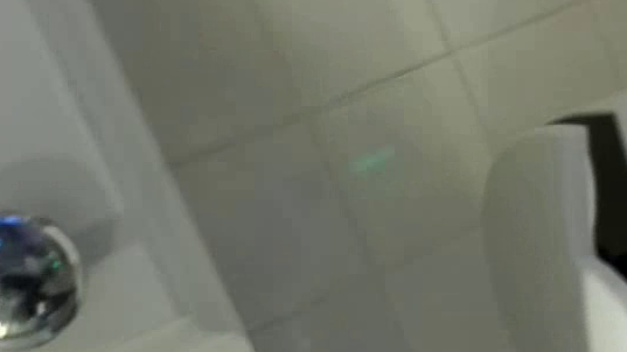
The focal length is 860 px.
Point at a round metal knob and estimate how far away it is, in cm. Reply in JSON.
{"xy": [5, 282], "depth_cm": 18.6}
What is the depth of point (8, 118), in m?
0.202
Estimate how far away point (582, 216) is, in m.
0.305
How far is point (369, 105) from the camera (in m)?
0.549
